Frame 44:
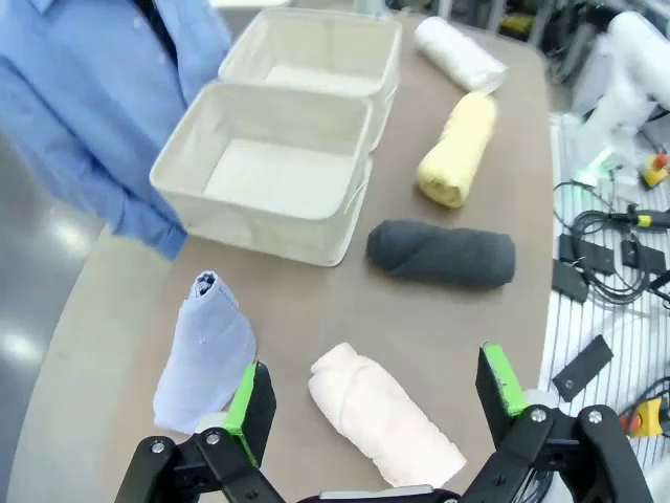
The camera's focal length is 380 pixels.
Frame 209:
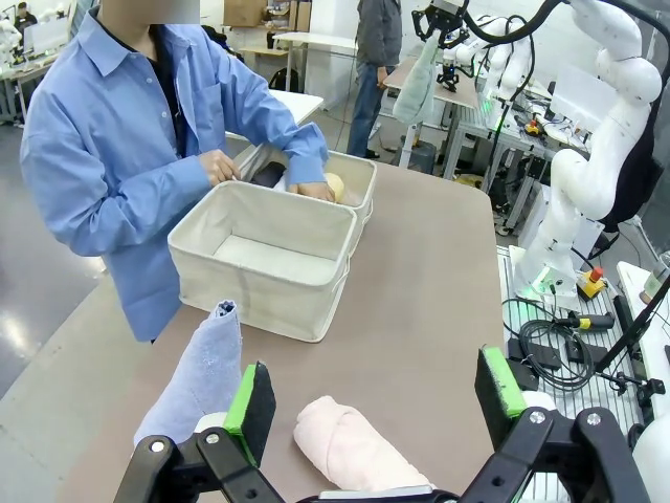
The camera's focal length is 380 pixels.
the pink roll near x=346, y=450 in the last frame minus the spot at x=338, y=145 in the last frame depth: -298cm
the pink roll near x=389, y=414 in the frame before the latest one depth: 41cm
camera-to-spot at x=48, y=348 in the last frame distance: 142cm
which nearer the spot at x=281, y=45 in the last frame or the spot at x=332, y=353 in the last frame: The spot at x=332, y=353 in the last frame
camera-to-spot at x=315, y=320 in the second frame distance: 60cm
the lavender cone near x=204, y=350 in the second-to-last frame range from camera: 39cm
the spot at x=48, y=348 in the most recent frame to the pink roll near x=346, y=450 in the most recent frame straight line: 172cm
